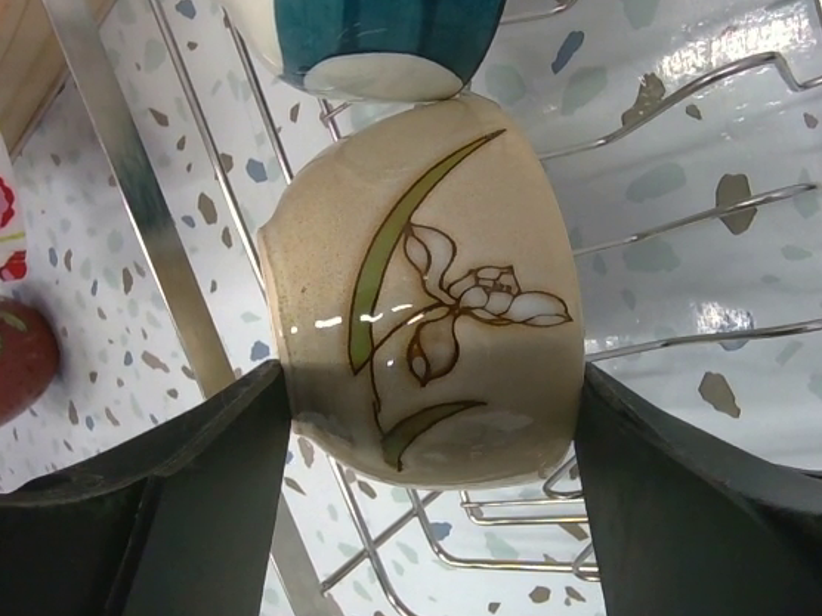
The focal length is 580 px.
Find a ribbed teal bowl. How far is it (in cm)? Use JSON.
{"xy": [389, 11], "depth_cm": 12.0}
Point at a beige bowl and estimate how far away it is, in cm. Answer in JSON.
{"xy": [426, 328], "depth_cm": 12.5}
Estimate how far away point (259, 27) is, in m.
0.133
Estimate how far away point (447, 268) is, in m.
0.124
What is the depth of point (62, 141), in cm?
39.3
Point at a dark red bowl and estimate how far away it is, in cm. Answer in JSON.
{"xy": [5, 365], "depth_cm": 42.6}
